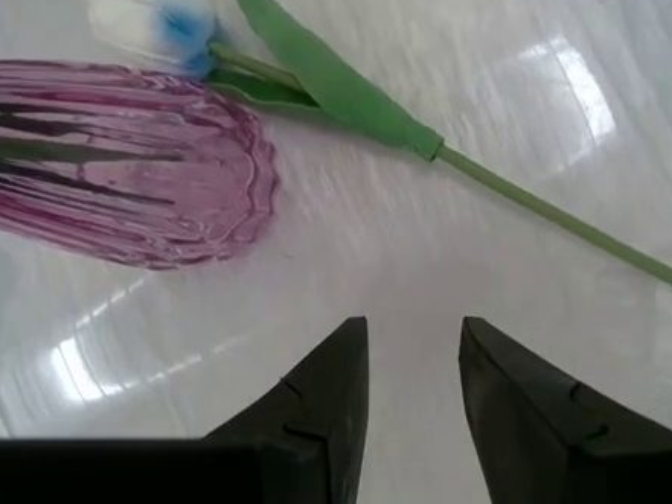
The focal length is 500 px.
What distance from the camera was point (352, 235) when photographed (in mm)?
176

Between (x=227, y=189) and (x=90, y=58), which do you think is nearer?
(x=227, y=189)

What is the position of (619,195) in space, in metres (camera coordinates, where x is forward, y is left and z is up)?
(0.147, -0.088, 0.018)

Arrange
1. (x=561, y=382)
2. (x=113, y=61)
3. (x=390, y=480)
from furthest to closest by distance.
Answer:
1. (x=113, y=61)
2. (x=390, y=480)
3. (x=561, y=382)

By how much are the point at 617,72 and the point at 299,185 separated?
0.111m

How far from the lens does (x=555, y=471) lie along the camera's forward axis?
0.194 ft

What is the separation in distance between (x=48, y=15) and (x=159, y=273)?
0.125 m

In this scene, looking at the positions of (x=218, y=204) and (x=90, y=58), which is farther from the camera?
(x=90, y=58)

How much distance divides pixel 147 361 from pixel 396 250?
0.114 m

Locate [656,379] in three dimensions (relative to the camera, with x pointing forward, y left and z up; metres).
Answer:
(0.143, -0.098, -0.039)

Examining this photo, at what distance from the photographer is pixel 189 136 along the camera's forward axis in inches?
6.57

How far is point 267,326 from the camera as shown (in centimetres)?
18.7

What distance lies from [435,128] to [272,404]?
125mm

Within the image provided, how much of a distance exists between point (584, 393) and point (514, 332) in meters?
0.093

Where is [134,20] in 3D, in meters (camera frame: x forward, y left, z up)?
(0.204, 0.081, 0.094)

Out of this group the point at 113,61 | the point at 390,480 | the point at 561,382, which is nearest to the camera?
the point at 561,382

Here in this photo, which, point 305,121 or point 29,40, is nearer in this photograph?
point 305,121

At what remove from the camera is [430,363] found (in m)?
0.167

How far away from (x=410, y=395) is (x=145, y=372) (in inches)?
4.34

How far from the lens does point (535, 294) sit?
15.5 cm

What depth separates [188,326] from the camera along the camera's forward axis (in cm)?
19.9

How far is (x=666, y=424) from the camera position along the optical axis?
14.2 cm

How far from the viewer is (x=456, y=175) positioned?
163mm
